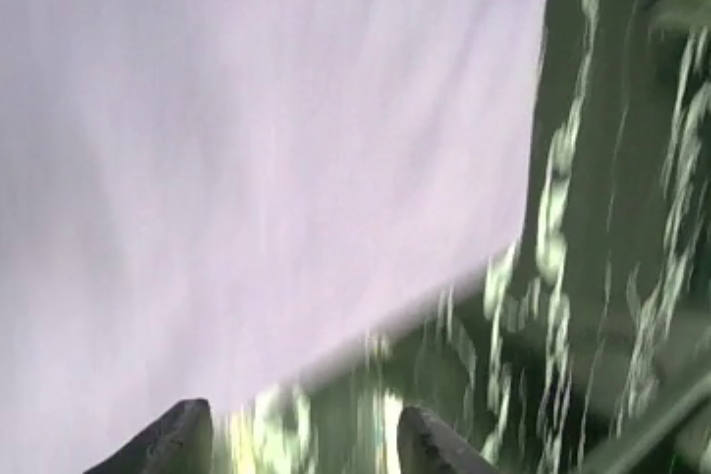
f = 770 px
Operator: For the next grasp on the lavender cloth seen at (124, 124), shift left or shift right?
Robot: Left.
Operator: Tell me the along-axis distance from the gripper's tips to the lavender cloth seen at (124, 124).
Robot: 0.075 m.
